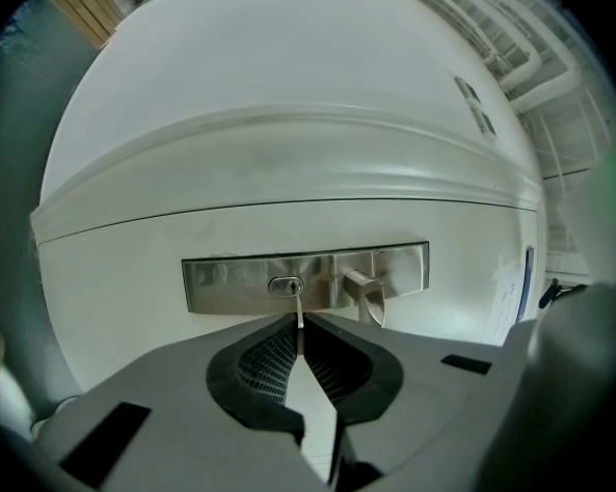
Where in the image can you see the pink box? not found
Let me know the depth of the keyhole. (Unit: m) Digits only. 0.168
Along the viewing direction, how far away is the brushed metal lock plate seen at <225, 282> (m)? Digits only. 0.161
